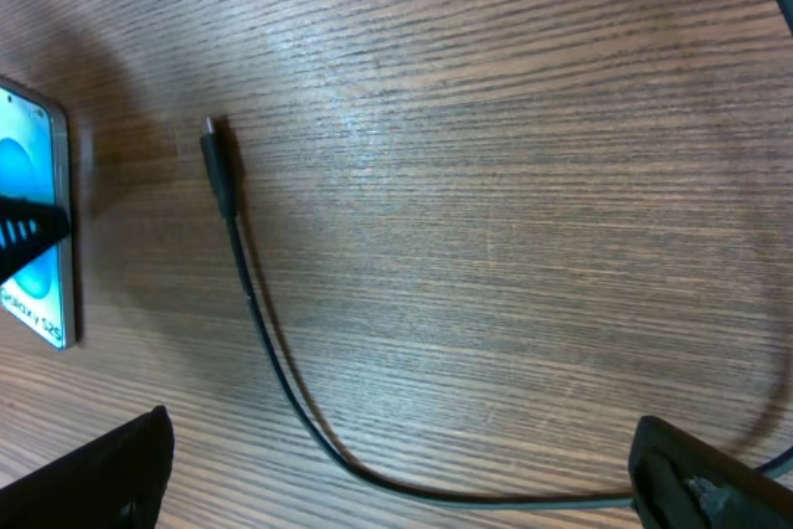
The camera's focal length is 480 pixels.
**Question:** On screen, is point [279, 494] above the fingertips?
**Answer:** no

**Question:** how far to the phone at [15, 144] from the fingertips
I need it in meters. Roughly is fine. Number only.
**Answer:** 0.27

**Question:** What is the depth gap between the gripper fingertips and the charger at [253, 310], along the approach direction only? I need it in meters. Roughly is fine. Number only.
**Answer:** 0.11

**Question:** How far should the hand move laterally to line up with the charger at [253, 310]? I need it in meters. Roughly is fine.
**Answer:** left 0.07

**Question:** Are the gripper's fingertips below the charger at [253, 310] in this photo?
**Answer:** yes

